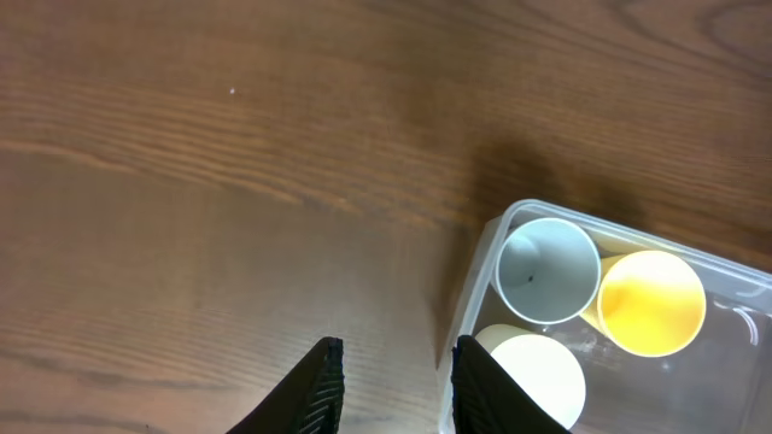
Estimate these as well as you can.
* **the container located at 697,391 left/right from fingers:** Right 30 centimeters
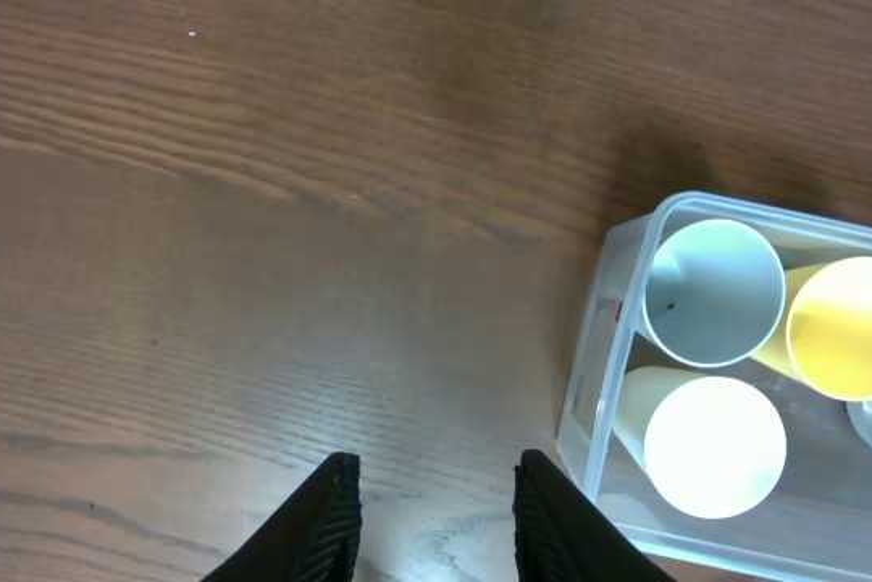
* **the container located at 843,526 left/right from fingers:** Right 30 centimeters
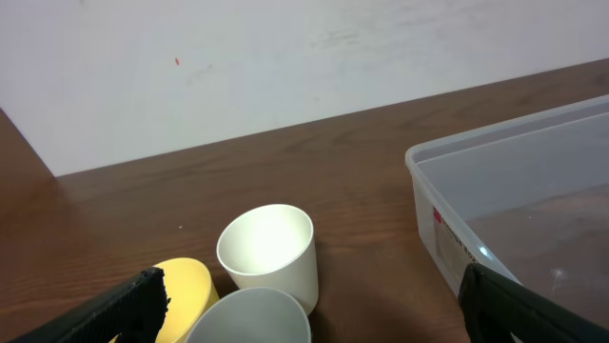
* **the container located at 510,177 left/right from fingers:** Right 20 centimeters
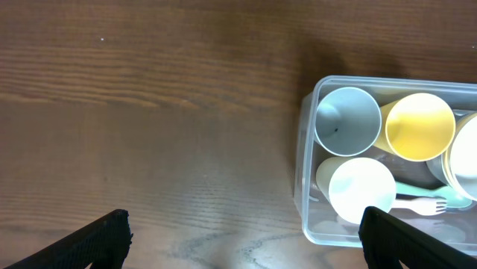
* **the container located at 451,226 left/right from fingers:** Right 32 centimeters
